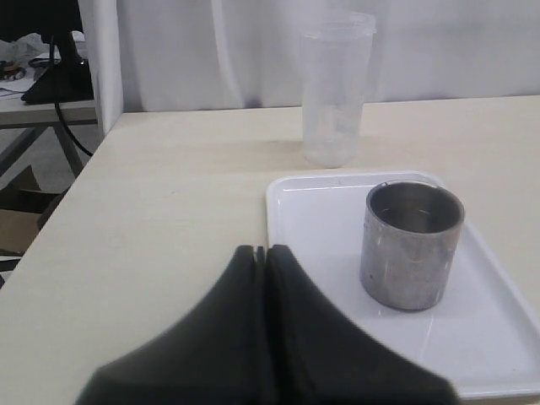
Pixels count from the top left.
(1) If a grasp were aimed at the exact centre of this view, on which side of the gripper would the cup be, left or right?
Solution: Right
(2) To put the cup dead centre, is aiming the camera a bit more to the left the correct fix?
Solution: No
